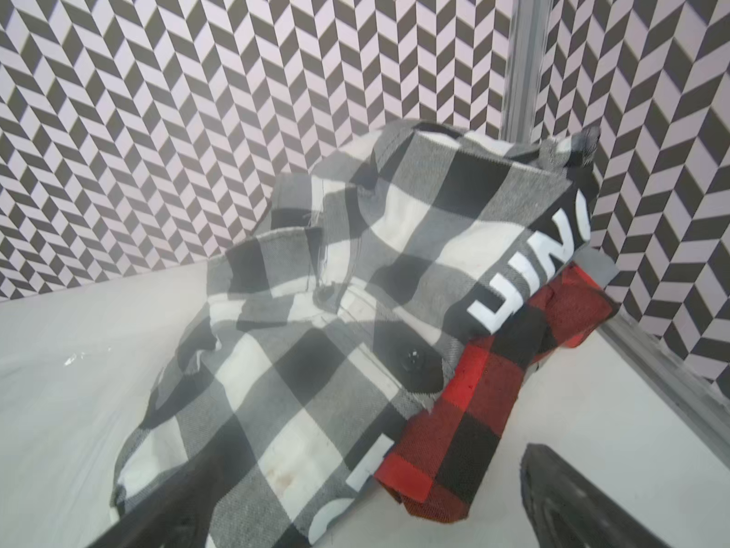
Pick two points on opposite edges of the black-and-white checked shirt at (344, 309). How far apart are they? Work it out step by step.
Actual size: about 16.8 cm
Endpoints: (259, 233), (438, 394)
Apparent size = sqrt((438 - 259)^2 + (394 - 233)^2) = 241 px
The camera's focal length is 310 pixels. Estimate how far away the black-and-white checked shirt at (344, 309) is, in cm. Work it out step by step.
Distance from the camera = focal length * actual size / apparent size = 310 * 16.8 / 241 = 21.6 cm
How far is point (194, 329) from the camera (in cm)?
24.6
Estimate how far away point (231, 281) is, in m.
0.25
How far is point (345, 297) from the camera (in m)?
0.22
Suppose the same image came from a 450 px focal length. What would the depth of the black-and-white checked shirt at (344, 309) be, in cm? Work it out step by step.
Distance from the camera = focal length * actual size / apparent size = 450 * 16.8 / 241 = 31.4 cm
